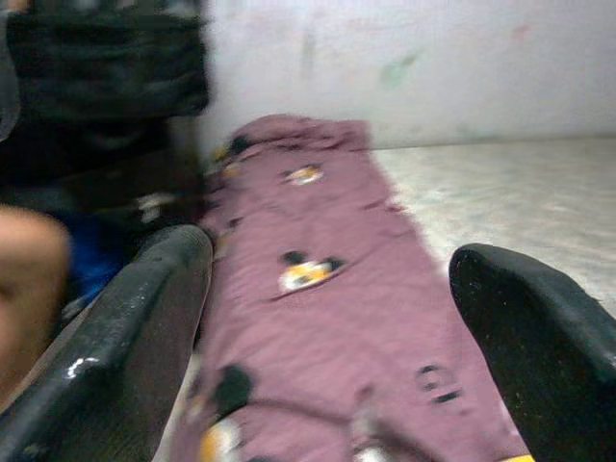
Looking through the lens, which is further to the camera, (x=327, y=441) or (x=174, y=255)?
(x=327, y=441)

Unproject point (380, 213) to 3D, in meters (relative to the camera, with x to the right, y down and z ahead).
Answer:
(0.165, -0.044, 0.932)

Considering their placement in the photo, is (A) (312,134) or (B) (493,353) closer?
(B) (493,353)

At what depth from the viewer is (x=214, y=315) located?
0.717m

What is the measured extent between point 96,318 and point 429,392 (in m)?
0.517

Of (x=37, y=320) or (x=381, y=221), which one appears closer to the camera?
(x=37, y=320)

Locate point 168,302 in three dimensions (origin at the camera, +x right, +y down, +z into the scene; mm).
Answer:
(-26, 13, 72)

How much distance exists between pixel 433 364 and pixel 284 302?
0.853 ft

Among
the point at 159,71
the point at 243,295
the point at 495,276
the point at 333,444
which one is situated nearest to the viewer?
the point at 495,276

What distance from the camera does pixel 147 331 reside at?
63 mm

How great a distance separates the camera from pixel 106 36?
32.70 inches

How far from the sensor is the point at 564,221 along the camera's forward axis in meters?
0.929

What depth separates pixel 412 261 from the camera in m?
0.766

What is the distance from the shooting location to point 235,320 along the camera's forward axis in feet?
2.122

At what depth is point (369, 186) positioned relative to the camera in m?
1.051

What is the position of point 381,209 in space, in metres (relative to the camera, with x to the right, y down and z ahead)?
(0.170, -0.055, 0.949)

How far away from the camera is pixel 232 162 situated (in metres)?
1.262

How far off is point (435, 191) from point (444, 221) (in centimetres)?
18.3

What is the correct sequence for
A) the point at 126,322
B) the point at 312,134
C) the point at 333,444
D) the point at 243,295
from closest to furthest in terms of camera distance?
the point at 126,322, the point at 333,444, the point at 243,295, the point at 312,134

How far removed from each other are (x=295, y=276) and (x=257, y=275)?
0.243 feet

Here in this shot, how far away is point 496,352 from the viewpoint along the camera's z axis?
8.4 cm

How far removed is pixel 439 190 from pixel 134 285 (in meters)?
1.115

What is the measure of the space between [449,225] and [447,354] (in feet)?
1.425
